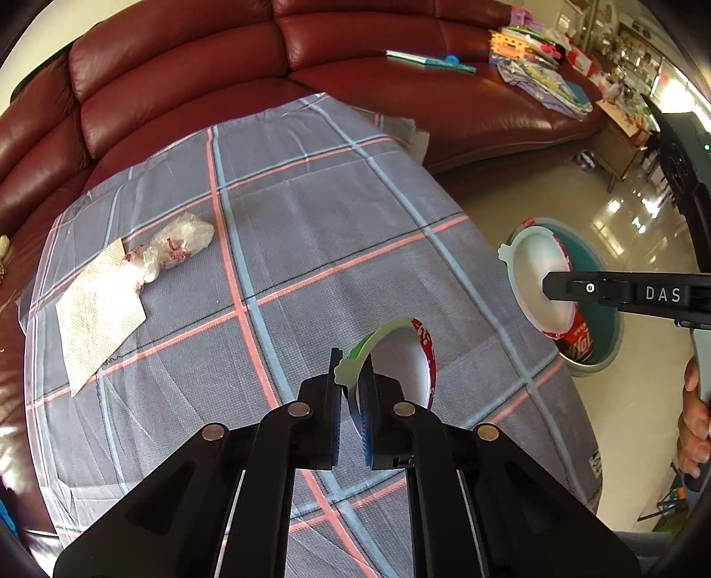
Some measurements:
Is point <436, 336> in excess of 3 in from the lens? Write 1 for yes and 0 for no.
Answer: 1
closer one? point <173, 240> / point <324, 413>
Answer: point <324, 413>
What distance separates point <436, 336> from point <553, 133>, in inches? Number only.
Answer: 38.9
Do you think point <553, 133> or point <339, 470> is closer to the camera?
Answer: point <339, 470>
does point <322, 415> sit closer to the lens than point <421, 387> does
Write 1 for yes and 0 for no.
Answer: 1
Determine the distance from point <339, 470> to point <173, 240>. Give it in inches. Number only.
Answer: 8.4
